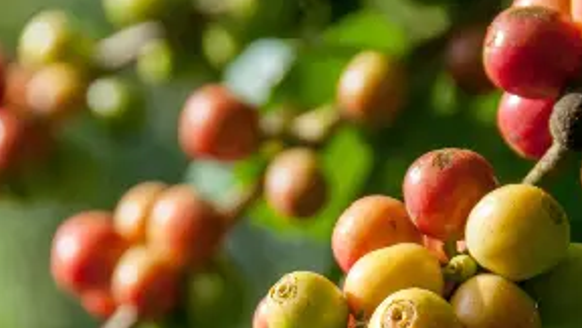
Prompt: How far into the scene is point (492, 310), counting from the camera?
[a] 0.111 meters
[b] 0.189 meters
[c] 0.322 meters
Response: c

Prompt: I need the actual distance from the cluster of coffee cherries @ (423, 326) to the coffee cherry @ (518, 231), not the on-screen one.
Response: 0.019 meters

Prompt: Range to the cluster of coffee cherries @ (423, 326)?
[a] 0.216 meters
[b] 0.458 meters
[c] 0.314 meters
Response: c

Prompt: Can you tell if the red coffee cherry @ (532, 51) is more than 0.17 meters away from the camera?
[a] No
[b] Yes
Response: b

